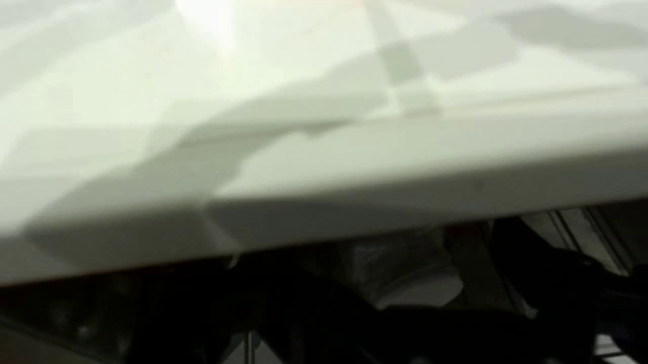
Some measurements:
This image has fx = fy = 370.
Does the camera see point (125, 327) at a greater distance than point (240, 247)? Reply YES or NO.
YES
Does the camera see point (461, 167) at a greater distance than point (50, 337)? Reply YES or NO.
NO
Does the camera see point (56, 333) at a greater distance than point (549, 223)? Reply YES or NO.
NO
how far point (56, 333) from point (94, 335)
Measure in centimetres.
1.7 centimeters
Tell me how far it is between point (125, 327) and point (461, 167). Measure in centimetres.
15.7 centimeters
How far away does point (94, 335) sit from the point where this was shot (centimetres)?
14.0 centimeters
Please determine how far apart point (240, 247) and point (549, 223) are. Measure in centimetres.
23.7 centimeters
